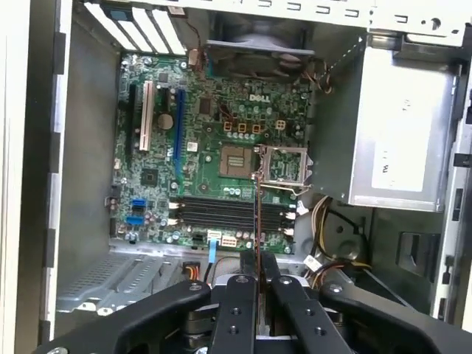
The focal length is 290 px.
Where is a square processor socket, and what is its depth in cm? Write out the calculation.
Location: (237, 158)
Endpoints: (220, 160), (251, 163)
Size in the image = √((251 − 220)² + (163 − 160)²) = 31 px
Real size ≈ 4.1 cm
Distance = focal length × real size ÷ size in the image = 290 × 4.1 ÷ 31 = 38.4 cm
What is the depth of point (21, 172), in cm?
22.2
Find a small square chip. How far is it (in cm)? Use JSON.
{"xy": [150, 173], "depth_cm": 38.2}
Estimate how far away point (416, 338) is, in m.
0.080
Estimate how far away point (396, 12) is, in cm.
21.8
